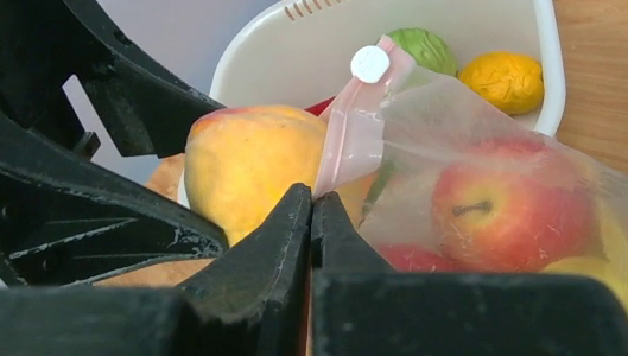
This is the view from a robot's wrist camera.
(1) how far apart point 380,5 and point 531,23
1. 16 cm 2. 8 cm
Solution: 1. 16 cm
(2) Is it point 310,213 or point 17,213 that's farther from the camera?
1. point 310,213 2. point 17,213
Solution: 2. point 17,213
(3) checking depth order, point 380,5 or point 152,1 nearer the camera?
1. point 152,1 2. point 380,5
Solution: 2. point 380,5
(4) Determine whether point 531,23 or point 467,318 is closer to the camera.
1. point 467,318 2. point 531,23
Solution: 1. point 467,318
(5) Check whether the distance from the camera to point 118,194 exceeds 12 cm.
1. Yes 2. No
Solution: 1. Yes
(6) How far is point 310,213 from point 118,194?
1. 4 cm 2. 9 cm
Solution: 2. 9 cm
